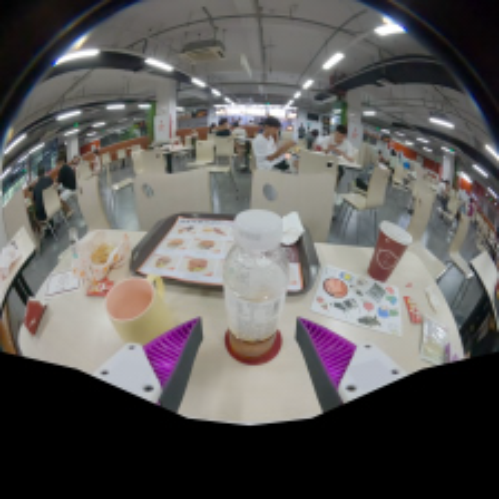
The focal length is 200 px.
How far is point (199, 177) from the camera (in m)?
0.705
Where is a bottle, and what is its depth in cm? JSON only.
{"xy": [257, 268], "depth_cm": 16.1}
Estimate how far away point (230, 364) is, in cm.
24.7
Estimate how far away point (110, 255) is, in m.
0.360
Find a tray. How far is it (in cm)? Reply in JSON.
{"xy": [308, 259], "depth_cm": 40.7}
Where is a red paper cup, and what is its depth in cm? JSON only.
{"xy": [393, 241], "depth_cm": 32.6}
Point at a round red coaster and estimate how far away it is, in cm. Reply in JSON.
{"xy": [277, 344], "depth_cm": 27.5}
